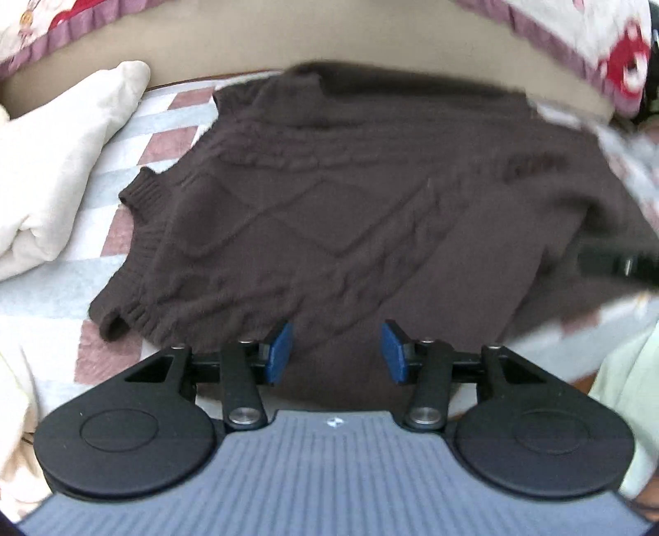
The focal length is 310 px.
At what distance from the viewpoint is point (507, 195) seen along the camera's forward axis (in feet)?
0.88

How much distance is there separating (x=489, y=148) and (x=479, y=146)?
0.047ft

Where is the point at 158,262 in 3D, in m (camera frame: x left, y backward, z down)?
(0.139, -0.214, -0.001)

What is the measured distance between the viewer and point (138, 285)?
0.678ft

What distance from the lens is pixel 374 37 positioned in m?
0.42

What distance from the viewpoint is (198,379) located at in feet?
0.31

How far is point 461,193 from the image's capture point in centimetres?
27.6

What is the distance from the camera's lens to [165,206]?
0.26 metres

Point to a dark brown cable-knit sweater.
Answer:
(350,214)

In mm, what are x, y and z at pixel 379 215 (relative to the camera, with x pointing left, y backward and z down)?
(-38, -261, -42)

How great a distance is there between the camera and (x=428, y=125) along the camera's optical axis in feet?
1.15

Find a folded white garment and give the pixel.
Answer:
(54,177)

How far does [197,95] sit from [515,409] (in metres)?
0.55

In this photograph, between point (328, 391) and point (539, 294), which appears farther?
point (539, 294)

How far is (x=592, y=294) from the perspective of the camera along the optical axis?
22.7cm

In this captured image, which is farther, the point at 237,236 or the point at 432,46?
the point at 432,46

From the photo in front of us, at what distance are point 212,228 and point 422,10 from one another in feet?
1.58

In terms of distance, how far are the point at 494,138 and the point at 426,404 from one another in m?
0.40
